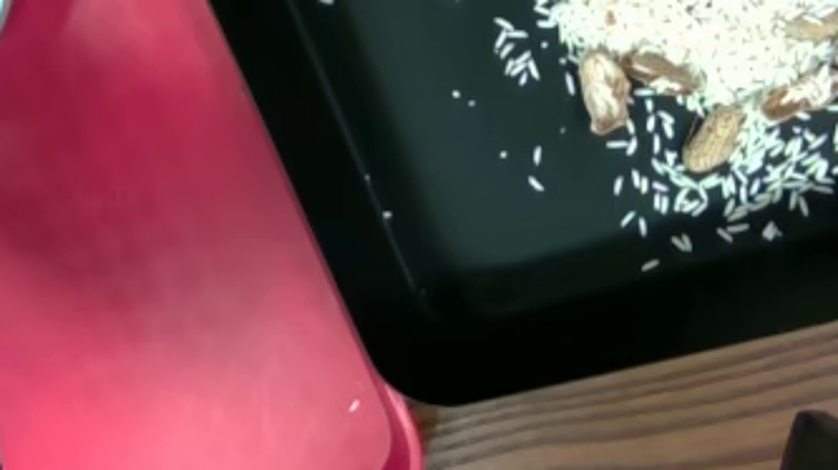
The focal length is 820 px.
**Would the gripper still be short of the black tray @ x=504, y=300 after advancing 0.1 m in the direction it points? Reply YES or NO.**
YES

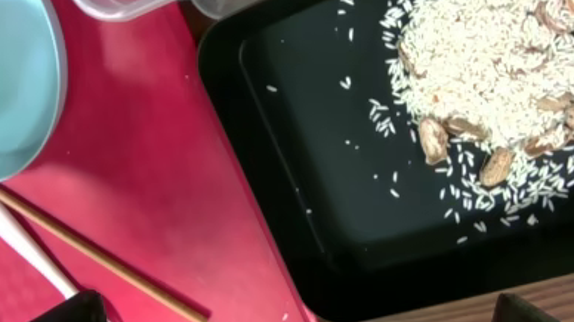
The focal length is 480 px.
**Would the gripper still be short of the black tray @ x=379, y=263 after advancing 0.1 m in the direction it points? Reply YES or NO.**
YES

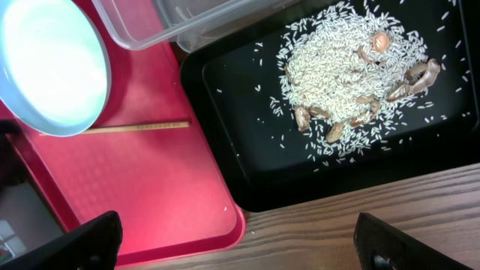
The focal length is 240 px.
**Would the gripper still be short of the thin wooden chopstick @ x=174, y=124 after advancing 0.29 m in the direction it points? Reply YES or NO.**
NO

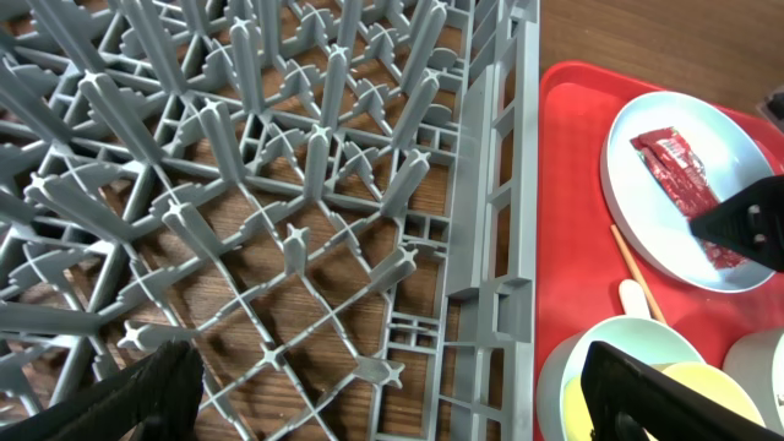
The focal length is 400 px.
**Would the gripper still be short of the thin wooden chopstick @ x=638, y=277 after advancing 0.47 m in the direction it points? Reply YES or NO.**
NO

